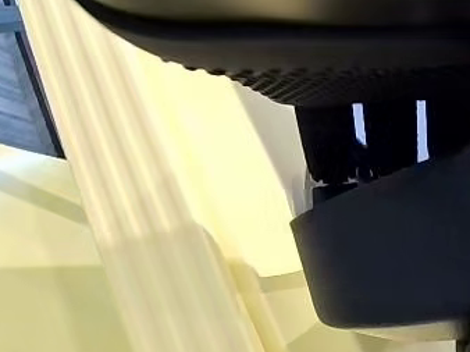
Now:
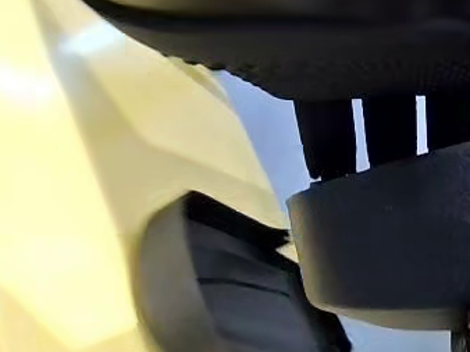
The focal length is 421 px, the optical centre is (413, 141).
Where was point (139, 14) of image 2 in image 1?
on the gripper
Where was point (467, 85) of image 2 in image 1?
on the gripper
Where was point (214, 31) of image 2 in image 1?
on the gripper
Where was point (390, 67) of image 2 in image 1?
on the gripper
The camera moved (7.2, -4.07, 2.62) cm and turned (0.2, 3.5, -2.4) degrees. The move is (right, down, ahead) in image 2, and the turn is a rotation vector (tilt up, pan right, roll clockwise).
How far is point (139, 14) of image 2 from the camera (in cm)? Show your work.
Match in image 1: it moves with the camera, so can't triangulate
Depth ≈ 6.1 cm
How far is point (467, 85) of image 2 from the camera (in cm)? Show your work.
Match in image 1: it moves with the camera, so can't triangulate
Depth ≈ 8.4 cm
